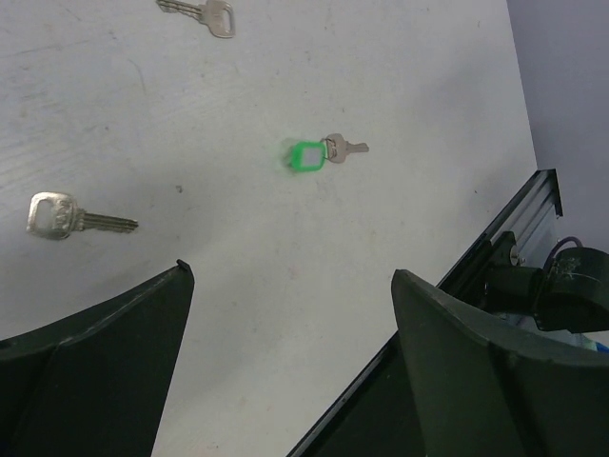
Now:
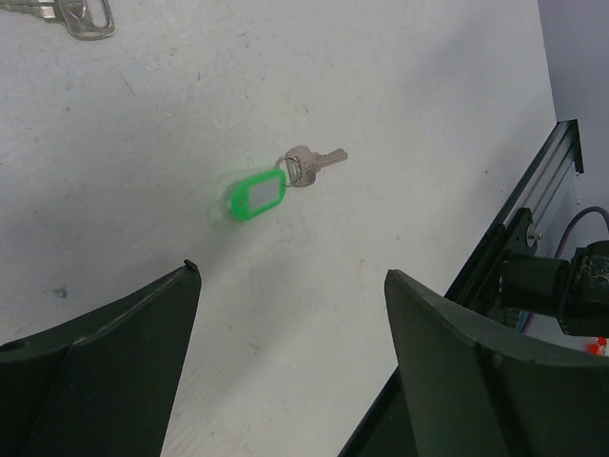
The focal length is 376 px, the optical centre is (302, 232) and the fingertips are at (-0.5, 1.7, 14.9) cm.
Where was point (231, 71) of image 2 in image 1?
[297, 74]
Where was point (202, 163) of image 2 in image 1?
[273, 128]
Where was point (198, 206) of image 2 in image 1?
[267, 157]
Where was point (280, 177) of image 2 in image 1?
[322, 150]
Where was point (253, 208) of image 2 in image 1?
[303, 165]
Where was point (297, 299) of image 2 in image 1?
[324, 246]
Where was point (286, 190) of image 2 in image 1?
[325, 161]
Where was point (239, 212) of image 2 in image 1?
[293, 166]
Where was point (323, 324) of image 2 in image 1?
[341, 272]
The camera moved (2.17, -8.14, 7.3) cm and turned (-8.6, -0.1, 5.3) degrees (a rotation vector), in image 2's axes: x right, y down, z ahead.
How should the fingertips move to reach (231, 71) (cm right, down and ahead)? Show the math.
In image 1: (297, 74)
Lens distortion: small
With the camera's turn undone = (297, 74) rotated by (8.6, 0.1, -5.3) degrees = (279, 4)
Disparity in y = 4 − 71 = -67 px
Pixels from centre = 4 − 232 = -228 px
Depth = (focal length × move down − pixels from centre × move ahead) / disparity = (376 × (-8.14) − (-228) × 7.3) / (-67) = (-3060.64 − (-1664.4)) / (-67) = -1396.24 / (-67) = 20.8 cm
Right of the camera = (x − centre x) × depth / focal length = (231 − 302) × 20.8 / 376 = -3.9 cm
Down from the camera = (y − centre y) × depth / focal length = (71 − 232) × 20.8 / 376 = -8.9 cm
From the fingertips = (right, down, depth) − fingertips = (-3.9, -8.9, 20.8) − (-0.5, 1.7, 14.9) = (-3.4, -10.6, 5.9) cm
Between the fingers? no
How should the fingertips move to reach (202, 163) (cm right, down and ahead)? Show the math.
In image 1: (273, 128)
Lens distortion: small
With the camera's turn undone = (273, 128) rotated by (8.6, 0.1, -5.3) degrees = (259, 68)
Disparity in y = 68 − 163 = -95 px
Pixels from centre = 68 − 232 = -164 px
Depth = (focal length × move down − pixels from centre × move ahead) / disparity = (376 × (-8.14) − (-164) × 7.3) / (-95) = (-3060.64 − (-1197.2)) / (-95) = -1863.44 / (-95) = 19.6 cm
Right of the camera = (x − centre x) × depth / focal length = (202 − 302) × 19.6 / 376 = -5.2 cm
Down from the camera = (y − centre y) × depth / focal length = (163 − 232) × 19.6 / 376 = -3.6 cm
From the fingertips = (right, down, depth) − fingertips = (-5.2, -3.6, 19.6) − (-0.5, 1.7, 14.9) = (-4.7, -5.3, 4.7) cm
Between the fingers? no
